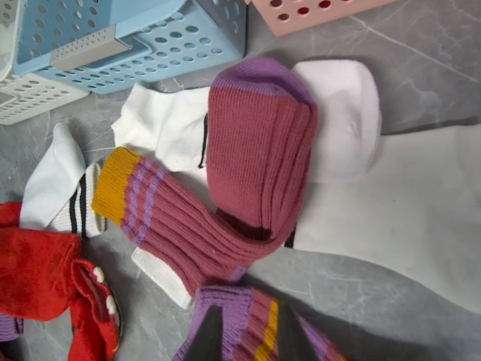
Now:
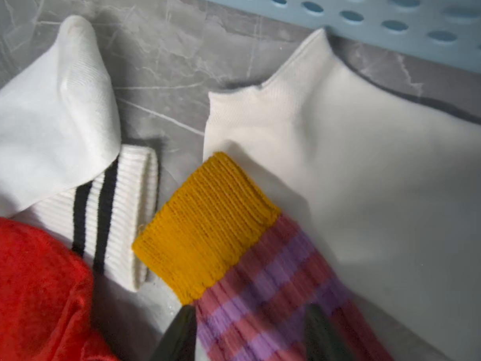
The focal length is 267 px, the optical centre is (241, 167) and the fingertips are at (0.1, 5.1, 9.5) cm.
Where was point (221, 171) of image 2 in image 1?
[119, 152]
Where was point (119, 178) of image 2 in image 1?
[86, 185]
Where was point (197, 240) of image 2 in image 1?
[112, 185]
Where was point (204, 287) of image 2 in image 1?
[124, 209]
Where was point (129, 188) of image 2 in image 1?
[90, 186]
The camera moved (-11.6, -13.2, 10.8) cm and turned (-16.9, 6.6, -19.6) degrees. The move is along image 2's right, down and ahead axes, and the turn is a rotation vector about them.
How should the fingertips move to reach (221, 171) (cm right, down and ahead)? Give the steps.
Match in image 1: (119, 152)
Lens distortion: small
Corrected for the turn = (119, 152) rotated by (16.9, -6.6, 19.6) degrees = (96, 13)
Shift in y = 13 - 171 = -158 px
Pixels from centre = 13 - 167 = -154 px
Depth = (focal length * move down - pixels from centre * move ahead) / shift = (267 * (-13.2) - (-154) * 10.8) / (-158) = (-3524.4 - (-1663.2)) / (-158) = -1861.2 / (-158) = 11.8 cm
Right of the camera = (x - centre x) * depth / focal length = (221 - 241) * 11.8 / 267 = -0.9 cm
Down from the camera = (y - centre y) * depth / focal length = (171 - 167) * 11.8 / 267 = 0.2 cm
Offset = (right, down, depth) - fingertips = (-0.9, 0.2, 11.8) - (0.1, 5.1, 9.5) = (-1.0, -4.9, 2.3) cm
Between the fingers? no
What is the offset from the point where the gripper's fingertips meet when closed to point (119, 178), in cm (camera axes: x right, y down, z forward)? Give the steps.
Match in image 1: (86, 185)
Lens distortion: small
Corrected for the turn = (86, 185) rotated by (16.9, -6.6, 19.6) degrees = (49, 37)
Shift in y = 37 - 178 = -141 px
Pixels from centre = 37 - 167 = -130 px
Depth = (focal length * move down - pixels from centre * move ahead) / shift = (267 * (-13.2) - (-130) * 10.8) / (-141) = (-3524.4 - (-1404)) / (-141) = -2120.4 / (-141) = 15.0 cm
Right of the camera = (x - centre x) * depth / focal length = (119 - 241) * 15.0 / 267 = -6.9 cm
Down from the camera = (y - centre y) * depth / focal length = (178 - 167) * 15.0 / 267 = 0.6 cm
Offset = (right, down, depth) - fingertips = (-6.9, 0.6, 15.0) - (0.1, 5.1, 9.5) = (-7.0, -4.5, 5.5) cm
Between the fingers? no
